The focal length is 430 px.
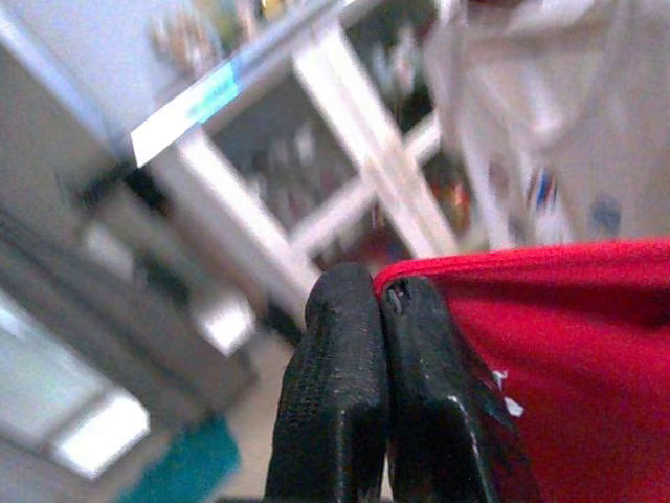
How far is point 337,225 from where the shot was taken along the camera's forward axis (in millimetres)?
1000

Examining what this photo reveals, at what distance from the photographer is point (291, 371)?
68mm

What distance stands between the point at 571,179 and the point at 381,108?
57.9 centimetres

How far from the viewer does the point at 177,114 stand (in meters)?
0.81

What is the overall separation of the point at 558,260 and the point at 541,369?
26mm

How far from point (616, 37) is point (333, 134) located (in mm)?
681

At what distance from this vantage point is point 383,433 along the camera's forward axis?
0.198 ft

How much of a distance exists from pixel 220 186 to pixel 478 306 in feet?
2.74

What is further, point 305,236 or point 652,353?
point 305,236

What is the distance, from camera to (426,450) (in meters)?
0.06

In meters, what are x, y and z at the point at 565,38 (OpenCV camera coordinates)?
(0.190, -0.178, 0.351)

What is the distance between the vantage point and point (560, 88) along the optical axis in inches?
15.24

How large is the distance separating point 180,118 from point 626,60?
0.73m

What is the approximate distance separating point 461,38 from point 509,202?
0.708 feet

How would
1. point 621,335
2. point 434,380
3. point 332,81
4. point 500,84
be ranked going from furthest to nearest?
point 332,81 → point 500,84 → point 621,335 → point 434,380

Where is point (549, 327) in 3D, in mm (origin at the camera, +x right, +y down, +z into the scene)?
(47, 17, 93)

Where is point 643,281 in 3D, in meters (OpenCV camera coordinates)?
(0.062, 0.006, 0.086)

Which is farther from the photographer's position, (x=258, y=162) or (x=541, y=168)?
(x=258, y=162)

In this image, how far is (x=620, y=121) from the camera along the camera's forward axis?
34.6 centimetres

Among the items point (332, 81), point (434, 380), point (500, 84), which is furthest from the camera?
point (332, 81)

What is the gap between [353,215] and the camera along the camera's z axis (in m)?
1.01

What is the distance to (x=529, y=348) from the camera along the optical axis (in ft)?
0.31

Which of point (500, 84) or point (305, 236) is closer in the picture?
point (500, 84)
